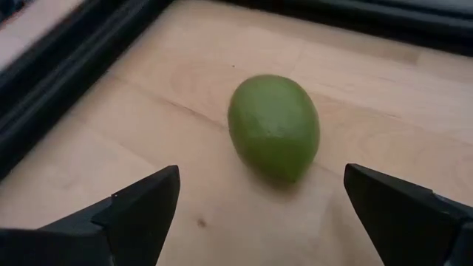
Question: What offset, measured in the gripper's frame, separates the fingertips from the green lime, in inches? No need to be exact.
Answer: right: 0; up: 1; forward: 0

